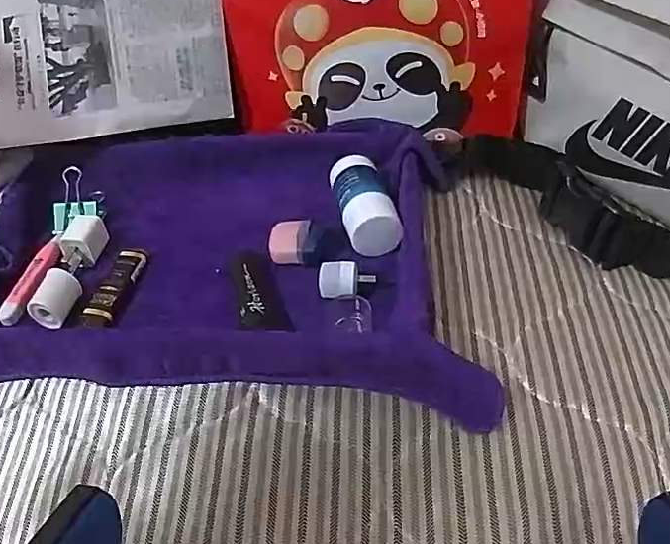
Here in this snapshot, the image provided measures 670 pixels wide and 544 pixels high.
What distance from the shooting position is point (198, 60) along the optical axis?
0.443m

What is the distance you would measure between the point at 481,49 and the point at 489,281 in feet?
0.578

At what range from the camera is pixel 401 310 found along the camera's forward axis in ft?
1.101

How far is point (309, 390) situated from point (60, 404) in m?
0.158

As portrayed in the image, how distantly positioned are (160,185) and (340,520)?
31.5 cm

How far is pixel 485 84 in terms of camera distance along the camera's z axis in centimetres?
44.8

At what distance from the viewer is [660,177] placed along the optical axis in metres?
0.383

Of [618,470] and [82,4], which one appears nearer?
[618,470]

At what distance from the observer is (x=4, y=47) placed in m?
0.427

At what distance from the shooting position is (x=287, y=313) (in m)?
0.379

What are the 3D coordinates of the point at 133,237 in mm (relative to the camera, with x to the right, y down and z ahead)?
(-154, -27, 446)

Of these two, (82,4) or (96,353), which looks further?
(82,4)

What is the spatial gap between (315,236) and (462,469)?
0.597 feet

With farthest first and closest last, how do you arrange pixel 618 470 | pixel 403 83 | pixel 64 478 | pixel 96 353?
pixel 403 83 → pixel 96 353 → pixel 64 478 → pixel 618 470

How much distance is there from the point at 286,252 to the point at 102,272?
0.140 meters

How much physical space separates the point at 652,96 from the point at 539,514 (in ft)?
0.929

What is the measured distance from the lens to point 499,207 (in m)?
0.448

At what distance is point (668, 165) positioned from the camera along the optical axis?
14.67 inches

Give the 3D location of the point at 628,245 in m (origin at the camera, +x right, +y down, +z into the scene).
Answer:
(0.199, -0.020, 0.381)

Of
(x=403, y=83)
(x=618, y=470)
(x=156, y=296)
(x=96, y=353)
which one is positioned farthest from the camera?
(x=403, y=83)

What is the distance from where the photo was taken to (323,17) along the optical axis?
0.420 m

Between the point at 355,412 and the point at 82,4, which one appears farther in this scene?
the point at 82,4

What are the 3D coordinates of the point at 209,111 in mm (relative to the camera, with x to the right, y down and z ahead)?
(-100, -128, 466)
